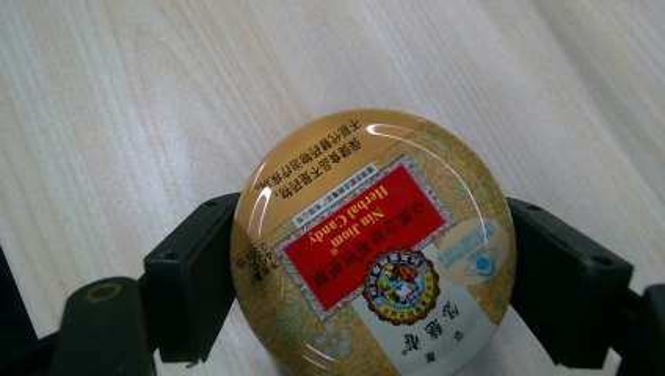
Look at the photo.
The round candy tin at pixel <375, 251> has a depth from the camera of 71mm.
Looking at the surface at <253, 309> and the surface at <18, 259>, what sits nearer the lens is the surface at <253, 309>.
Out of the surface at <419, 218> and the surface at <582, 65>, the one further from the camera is the surface at <582, 65>.
